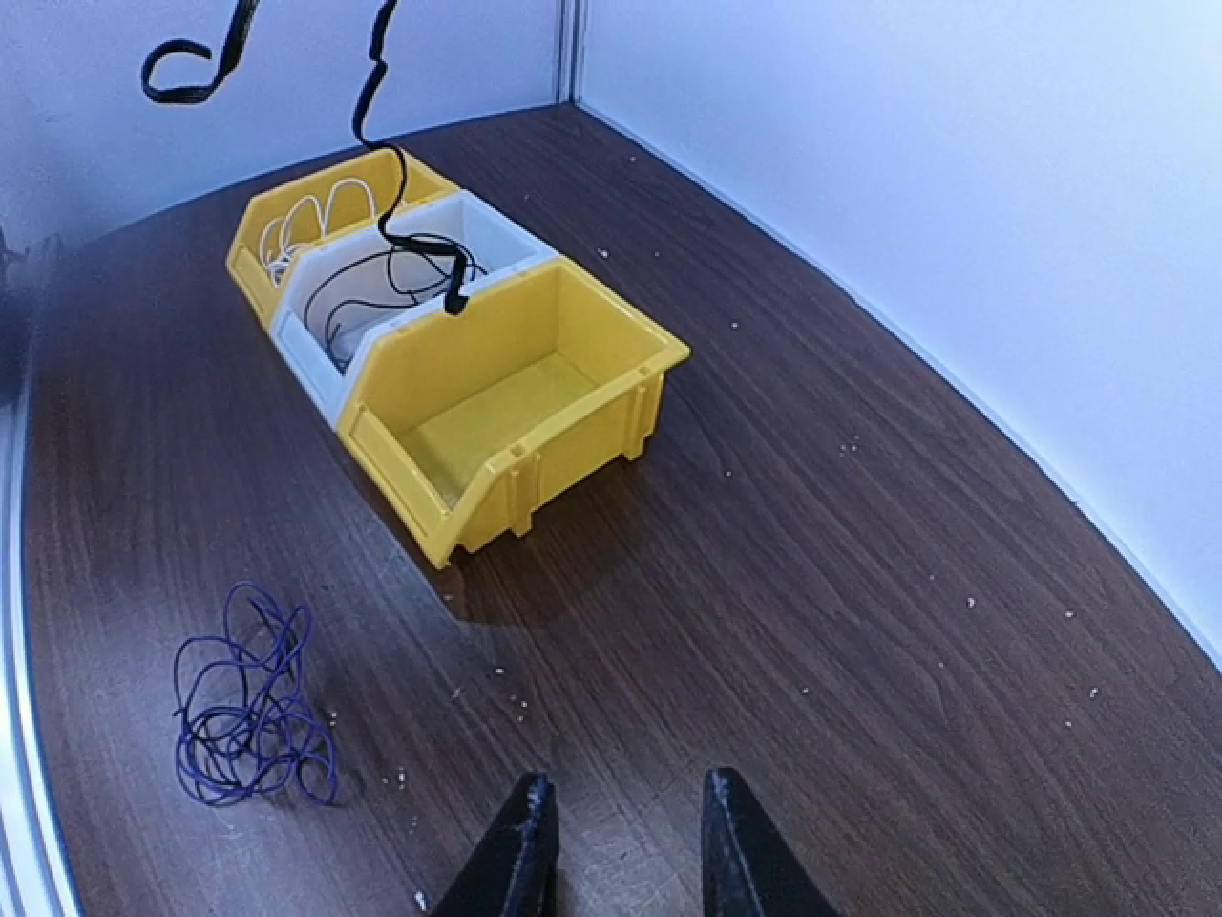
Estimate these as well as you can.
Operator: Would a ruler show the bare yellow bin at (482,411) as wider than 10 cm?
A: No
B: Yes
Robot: B: Yes
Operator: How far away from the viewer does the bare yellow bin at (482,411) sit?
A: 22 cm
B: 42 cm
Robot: B: 42 cm
